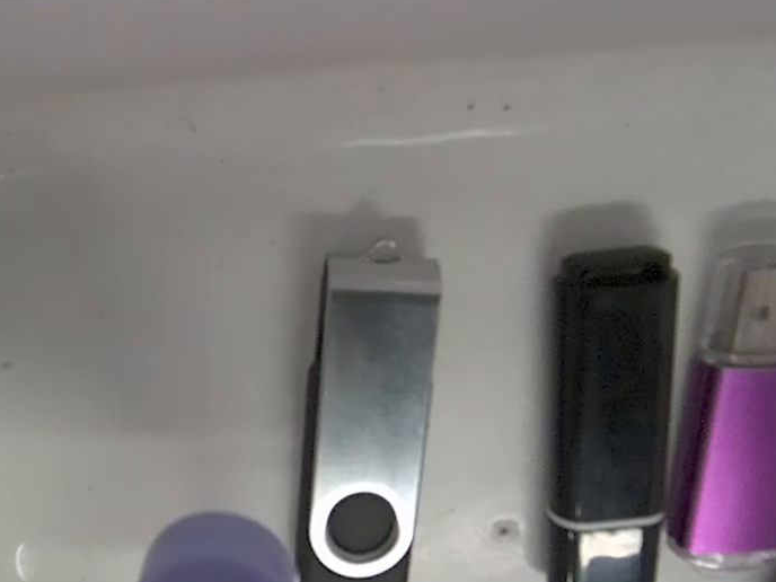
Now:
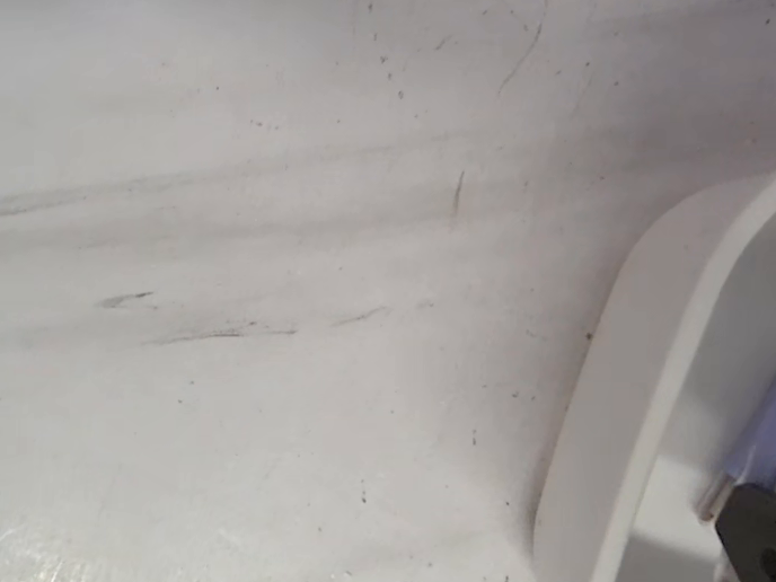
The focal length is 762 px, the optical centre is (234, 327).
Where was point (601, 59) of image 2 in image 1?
out of view
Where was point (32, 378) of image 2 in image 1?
out of view
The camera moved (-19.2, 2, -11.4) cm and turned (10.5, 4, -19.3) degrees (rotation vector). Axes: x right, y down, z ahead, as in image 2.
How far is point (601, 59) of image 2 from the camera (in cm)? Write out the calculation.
In image 1: out of view, so can't triangulate
Depth by eye: about 22.5 cm
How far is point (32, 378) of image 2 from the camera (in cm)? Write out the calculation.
In image 1: out of view, so can't triangulate
Depth by eye: about 24.1 cm
